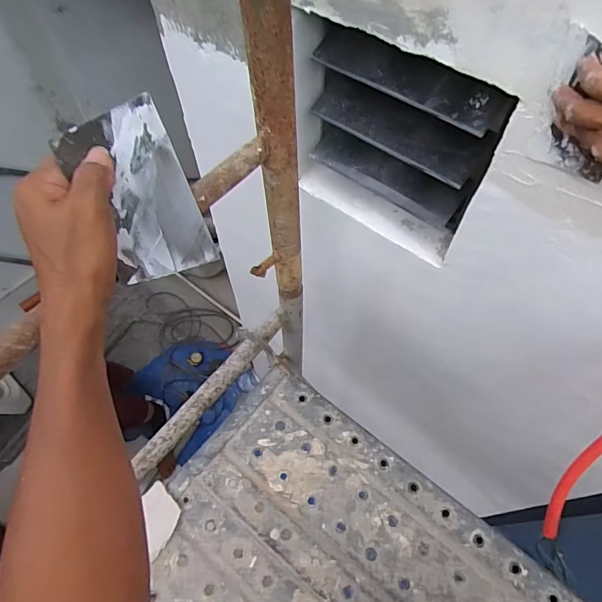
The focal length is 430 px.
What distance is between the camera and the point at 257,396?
678mm

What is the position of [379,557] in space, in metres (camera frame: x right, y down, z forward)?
(0.104, 0.340, 0.564)

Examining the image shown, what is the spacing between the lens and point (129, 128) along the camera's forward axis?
350 mm

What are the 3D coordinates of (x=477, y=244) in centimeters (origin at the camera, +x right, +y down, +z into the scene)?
(28.4, -9.2, 68.6)

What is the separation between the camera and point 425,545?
0.571 metres

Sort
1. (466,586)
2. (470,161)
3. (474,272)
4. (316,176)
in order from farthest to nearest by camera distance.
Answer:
(316,176) > (474,272) > (470,161) > (466,586)

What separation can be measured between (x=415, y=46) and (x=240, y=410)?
559 mm

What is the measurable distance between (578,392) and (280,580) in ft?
2.058

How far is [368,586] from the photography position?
54.9 cm

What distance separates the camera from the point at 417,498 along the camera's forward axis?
59.7 centimetres

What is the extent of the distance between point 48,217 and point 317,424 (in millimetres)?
484

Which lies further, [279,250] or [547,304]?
[547,304]

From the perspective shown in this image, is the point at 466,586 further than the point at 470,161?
No

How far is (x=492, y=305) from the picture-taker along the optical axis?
0.816 m

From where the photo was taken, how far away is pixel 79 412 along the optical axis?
282mm

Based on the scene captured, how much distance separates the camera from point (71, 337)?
0.283 metres

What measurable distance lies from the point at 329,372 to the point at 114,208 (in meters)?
1.245

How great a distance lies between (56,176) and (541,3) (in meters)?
0.463

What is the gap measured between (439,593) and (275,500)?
239 mm

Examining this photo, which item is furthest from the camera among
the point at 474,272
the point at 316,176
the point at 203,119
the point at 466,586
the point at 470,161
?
the point at 203,119

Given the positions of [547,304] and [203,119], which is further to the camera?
[203,119]

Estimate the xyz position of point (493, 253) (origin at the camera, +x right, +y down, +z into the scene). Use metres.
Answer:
(0.309, -0.076, 0.682)

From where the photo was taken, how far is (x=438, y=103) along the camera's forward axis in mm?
585
